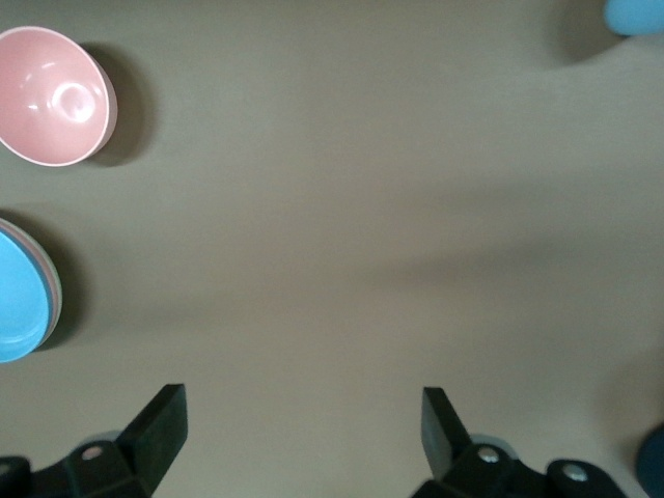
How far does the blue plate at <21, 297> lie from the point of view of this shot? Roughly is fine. Close to 50 centimetres.
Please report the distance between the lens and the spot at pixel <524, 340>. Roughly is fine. Around 54 centimetres.
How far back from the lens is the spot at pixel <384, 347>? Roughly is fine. Depth: 54 centimetres.
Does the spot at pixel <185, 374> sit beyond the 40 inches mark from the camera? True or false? false
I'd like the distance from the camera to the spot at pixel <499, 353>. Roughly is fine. Roughly 54 centimetres.
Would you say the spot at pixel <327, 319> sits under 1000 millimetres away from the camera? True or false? true
